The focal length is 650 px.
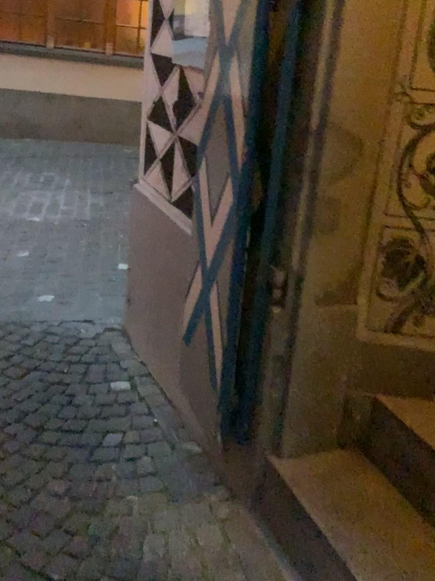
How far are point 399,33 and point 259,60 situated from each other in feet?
1.10

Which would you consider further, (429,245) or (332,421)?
(332,421)

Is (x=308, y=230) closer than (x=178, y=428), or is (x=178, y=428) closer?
(x=308, y=230)

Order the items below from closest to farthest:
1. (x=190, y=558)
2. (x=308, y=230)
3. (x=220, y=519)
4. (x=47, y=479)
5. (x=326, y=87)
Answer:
(x=326, y=87), (x=308, y=230), (x=190, y=558), (x=220, y=519), (x=47, y=479)

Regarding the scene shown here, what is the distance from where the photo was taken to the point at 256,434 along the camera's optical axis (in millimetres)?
1870

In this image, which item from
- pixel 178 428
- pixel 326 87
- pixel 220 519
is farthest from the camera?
pixel 178 428

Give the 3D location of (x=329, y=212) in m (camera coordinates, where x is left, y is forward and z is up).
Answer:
(-0.29, 1.63, 0.20)

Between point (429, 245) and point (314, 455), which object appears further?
point (314, 455)

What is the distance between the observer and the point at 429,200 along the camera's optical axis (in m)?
1.64

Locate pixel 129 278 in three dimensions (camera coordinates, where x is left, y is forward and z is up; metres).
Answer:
(0.40, 2.94, 0.05)

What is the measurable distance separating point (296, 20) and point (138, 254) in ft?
5.10

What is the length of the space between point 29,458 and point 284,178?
4.11 feet

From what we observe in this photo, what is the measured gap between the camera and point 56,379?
264 cm

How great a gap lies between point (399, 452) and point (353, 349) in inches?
11.6

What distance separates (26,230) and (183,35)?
2601 mm

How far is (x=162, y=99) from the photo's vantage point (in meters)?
2.55

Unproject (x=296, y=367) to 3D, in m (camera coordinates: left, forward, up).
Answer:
(-0.21, 1.75, -0.20)

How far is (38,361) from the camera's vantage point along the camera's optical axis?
278cm

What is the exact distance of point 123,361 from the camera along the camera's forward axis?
2.81m

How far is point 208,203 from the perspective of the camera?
1.80m

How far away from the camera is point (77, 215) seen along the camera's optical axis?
192 inches

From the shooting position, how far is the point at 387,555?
1.53 metres

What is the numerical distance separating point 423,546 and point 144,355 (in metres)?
1.49
